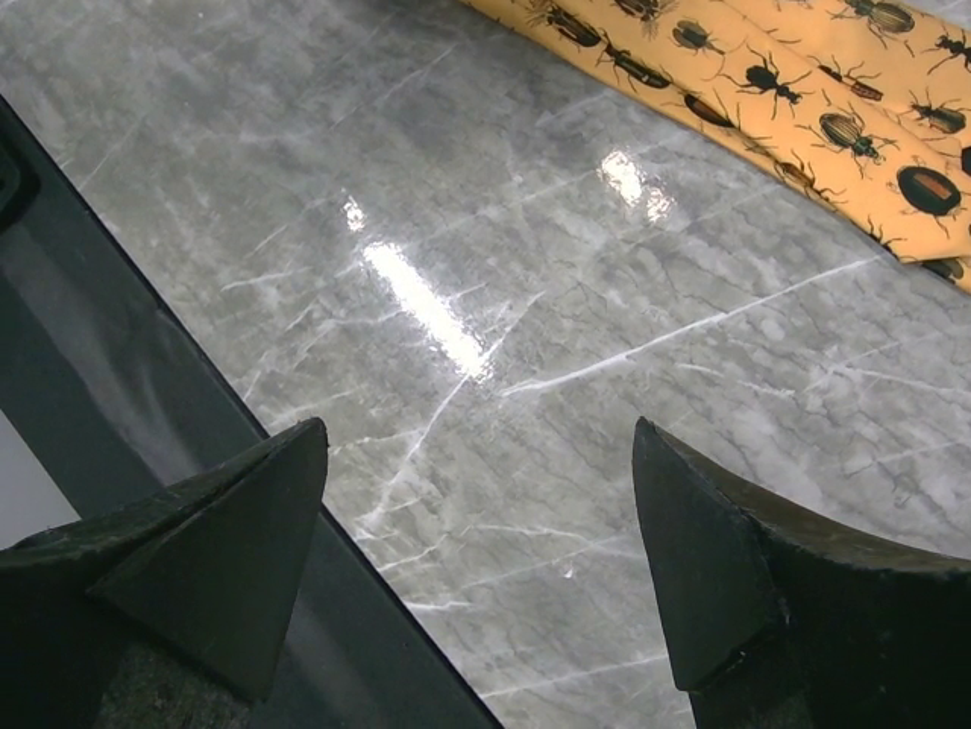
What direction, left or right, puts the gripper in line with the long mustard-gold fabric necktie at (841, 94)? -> Right
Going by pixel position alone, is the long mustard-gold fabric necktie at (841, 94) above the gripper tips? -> Yes
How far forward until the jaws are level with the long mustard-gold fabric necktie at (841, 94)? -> 5.4in
